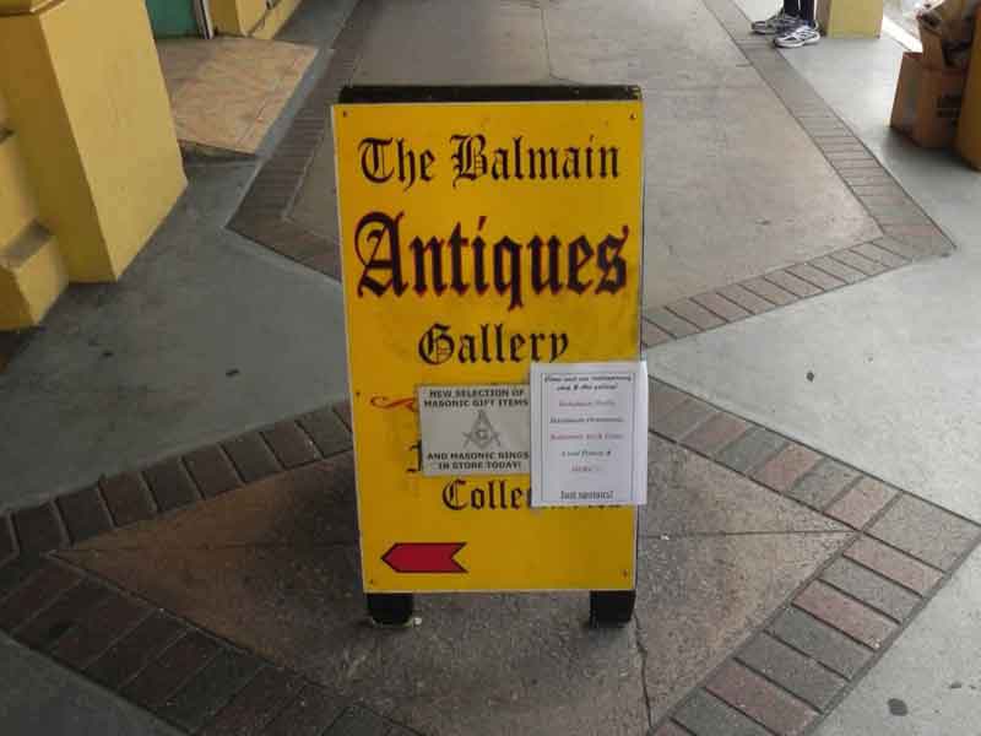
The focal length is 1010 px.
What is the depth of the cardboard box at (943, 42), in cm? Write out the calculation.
Edges: (918, 27), (974, 27)
True size ≈ 29.3 cm
Size in pixels = 974 - 918 = 56 px
Depth = focal length × true size / size in pixels = 1010 × 29.3 / 56 = 528.4 cm
